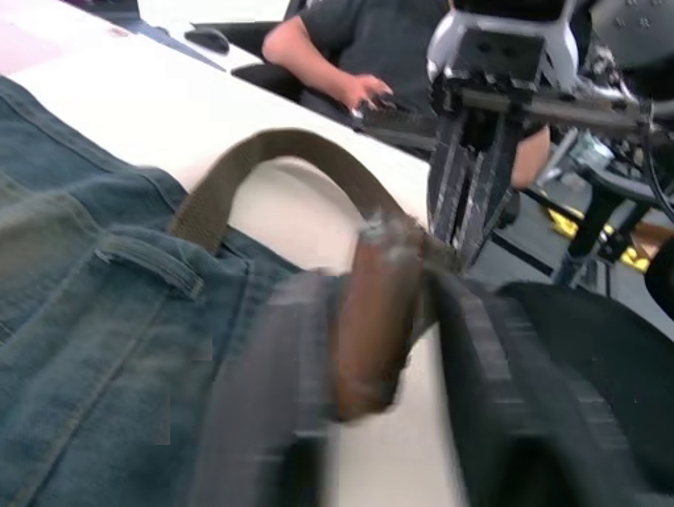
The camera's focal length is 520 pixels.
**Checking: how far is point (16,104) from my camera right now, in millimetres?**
Approx. 355 millimetres

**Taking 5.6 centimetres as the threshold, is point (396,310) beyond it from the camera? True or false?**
True

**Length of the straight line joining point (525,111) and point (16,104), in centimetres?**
Approx. 33 centimetres

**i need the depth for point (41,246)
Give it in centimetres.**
Approx. 26 centimetres

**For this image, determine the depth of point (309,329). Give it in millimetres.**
Approx. 77 millimetres

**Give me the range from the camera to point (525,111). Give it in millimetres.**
Approx. 220 millimetres

